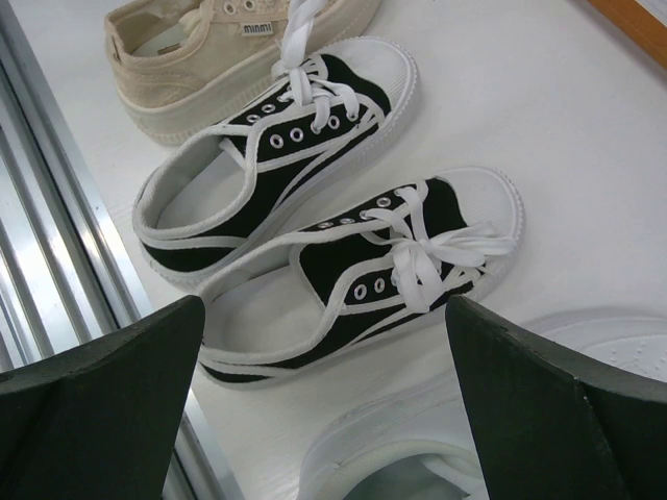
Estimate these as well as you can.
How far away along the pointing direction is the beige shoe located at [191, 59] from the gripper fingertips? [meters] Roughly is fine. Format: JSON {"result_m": 0.20}
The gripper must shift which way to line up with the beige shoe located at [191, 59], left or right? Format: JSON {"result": "left"}
